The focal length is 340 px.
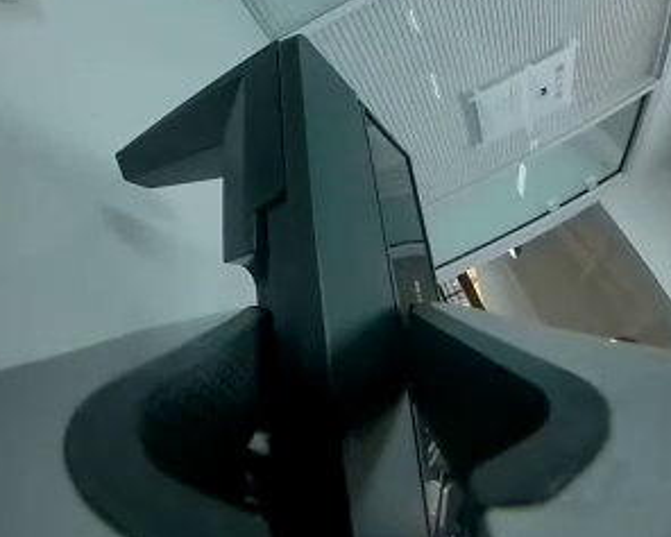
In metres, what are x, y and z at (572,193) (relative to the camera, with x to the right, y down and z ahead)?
(1.692, -0.425, 2.154)

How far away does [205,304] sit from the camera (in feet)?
0.783

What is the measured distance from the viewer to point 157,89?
0.247 meters

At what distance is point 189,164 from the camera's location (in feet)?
0.459

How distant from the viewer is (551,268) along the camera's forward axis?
5289 millimetres

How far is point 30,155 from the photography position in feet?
0.432

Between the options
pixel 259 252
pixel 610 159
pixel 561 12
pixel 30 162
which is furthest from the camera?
pixel 610 159

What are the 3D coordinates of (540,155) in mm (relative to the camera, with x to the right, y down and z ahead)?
(1026, -498, 1494)

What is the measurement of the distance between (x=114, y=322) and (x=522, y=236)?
2608 millimetres

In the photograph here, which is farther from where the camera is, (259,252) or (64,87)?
(64,87)

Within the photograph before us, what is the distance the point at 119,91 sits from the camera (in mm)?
201

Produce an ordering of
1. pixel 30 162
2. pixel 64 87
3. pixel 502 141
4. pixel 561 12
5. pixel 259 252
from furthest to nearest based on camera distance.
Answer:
1. pixel 502 141
2. pixel 561 12
3. pixel 64 87
4. pixel 30 162
5. pixel 259 252

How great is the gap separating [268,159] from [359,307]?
0.055 metres

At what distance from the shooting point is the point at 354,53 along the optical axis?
31.95 inches

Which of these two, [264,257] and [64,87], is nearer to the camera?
[264,257]

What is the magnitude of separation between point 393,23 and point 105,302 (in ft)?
3.047

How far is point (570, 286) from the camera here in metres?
5.045

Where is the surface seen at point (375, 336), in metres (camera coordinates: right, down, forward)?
(0.013, 0.022, 0.116)

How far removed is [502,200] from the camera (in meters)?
1.924

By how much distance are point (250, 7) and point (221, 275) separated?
71.6 cm

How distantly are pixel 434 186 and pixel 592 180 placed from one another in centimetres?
151.4

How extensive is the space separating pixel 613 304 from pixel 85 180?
5.932m

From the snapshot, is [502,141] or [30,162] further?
[502,141]
